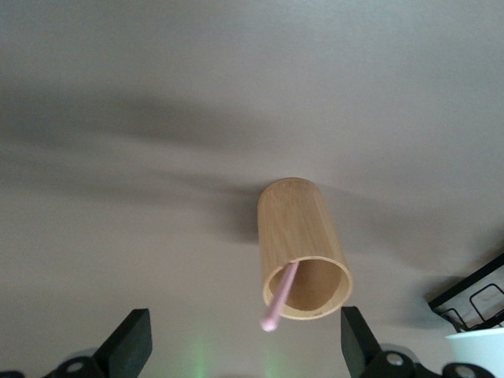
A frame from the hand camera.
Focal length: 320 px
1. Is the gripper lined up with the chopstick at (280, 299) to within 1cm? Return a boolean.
false
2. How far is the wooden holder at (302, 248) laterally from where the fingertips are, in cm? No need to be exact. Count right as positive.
+4
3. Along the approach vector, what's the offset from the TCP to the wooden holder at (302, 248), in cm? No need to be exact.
10
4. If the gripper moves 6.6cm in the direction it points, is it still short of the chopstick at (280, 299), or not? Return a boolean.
false
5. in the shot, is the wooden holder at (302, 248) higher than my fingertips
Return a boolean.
true
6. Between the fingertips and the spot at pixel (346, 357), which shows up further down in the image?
the spot at pixel (346, 357)
